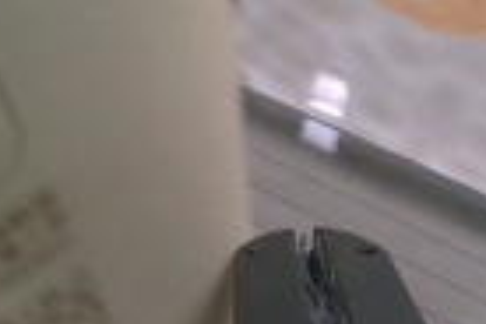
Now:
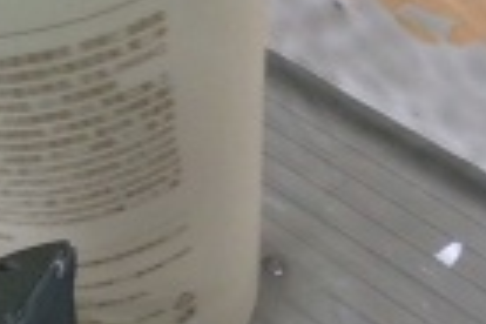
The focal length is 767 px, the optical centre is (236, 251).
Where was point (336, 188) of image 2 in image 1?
[252, 208]
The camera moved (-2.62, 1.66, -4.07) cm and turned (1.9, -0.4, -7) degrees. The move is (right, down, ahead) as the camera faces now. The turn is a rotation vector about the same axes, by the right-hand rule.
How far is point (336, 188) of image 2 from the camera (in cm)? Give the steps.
Same point in image 1: (252, 208)
Lens distortion: small
Corrected for the turn = (252, 208) rotated by (-1.9, 0.4, 7) degrees = (261, 236)
Shift in x = 261 - 336 = -75 px
Pixels from centre = 261 - 236 = 25 px
Depth = (focal length × move right - pixels from centre × move ahead) / shift = (767 × (-2.62) - 25 × (-4.07)) / (-75) = (-2009.54 - (-101.75)) / (-75) = -1907.79 / (-75) = 25.4 cm
